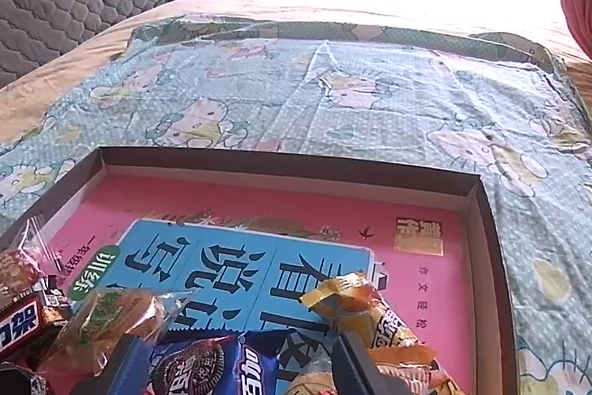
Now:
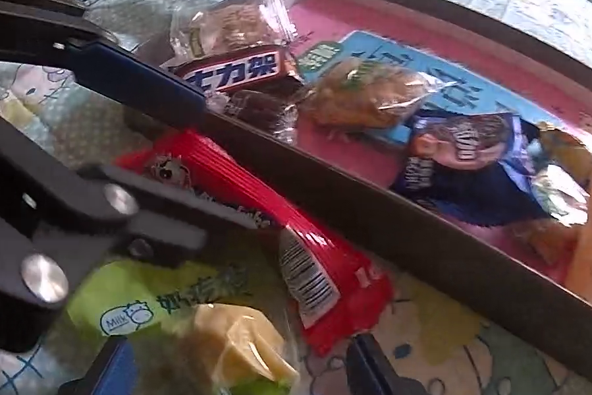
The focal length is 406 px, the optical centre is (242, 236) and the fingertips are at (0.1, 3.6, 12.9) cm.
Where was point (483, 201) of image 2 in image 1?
out of view
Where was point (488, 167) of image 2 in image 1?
out of view
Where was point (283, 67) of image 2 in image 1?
[42, 317]
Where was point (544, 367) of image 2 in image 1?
out of view
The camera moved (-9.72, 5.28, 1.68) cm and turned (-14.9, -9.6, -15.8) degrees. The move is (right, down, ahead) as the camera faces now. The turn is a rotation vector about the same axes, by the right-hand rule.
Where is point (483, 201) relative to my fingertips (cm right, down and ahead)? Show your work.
In image 1: out of view, so can't triangulate
Depth by eye ≈ 12.7 cm
Right of the camera ≈ 8.7 cm
Down from the camera ≈ -1.3 cm
From the fingertips = (right, down, depth) - fingertips = (8.7, -1.3, 12.7) - (0.1, 3.6, 12.9) = (8.6, -4.9, -0.2) cm
Between the fingers? no
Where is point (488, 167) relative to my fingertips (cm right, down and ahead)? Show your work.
In image 1: out of view, so can't triangulate
Depth by eye ≈ 12.6 cm
Right of the camera ≈ 8.9 cm
Down from the camera ≈ -2.5 cm
From the fingertips = (right, down, depth) - fingertips = (8.9, -2.5, 12.6) - (0.1, 3.6, 12.9) = (8.8, -6.1, -0.3) cm
Between the fingers? no
